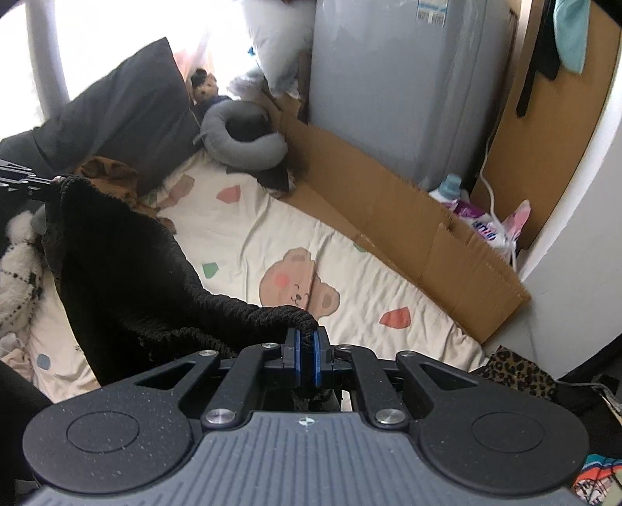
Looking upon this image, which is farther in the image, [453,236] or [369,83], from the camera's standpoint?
[369,83]

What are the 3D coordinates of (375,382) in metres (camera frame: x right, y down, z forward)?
(0.017, 0.031, 0.071)

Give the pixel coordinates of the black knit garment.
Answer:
(128, 272)

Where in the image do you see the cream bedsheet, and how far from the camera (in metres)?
[349,280], 0.681 metres

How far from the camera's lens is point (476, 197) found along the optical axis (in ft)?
2.276

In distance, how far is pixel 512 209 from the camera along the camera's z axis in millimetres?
648

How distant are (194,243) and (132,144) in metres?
0.400

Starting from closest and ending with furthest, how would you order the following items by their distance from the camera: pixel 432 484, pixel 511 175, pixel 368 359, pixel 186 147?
pixel 432 484, pixel 368 359, pixel 511 175, pixel 186 147

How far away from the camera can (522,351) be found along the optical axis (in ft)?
1.622

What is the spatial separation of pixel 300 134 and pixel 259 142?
13.5 cm

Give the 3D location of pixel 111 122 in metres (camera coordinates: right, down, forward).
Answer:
(-0.595, -0.421, 0.633)

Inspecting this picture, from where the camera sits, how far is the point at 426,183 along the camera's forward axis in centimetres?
67.4

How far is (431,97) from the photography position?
0.531m

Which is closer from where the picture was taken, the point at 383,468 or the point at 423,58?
the point at 383,468

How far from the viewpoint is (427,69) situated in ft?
1.634

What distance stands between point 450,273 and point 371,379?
560 mm

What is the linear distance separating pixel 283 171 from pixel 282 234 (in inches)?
10.57

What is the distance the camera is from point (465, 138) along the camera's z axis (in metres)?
0.624

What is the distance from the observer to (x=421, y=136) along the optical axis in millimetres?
600
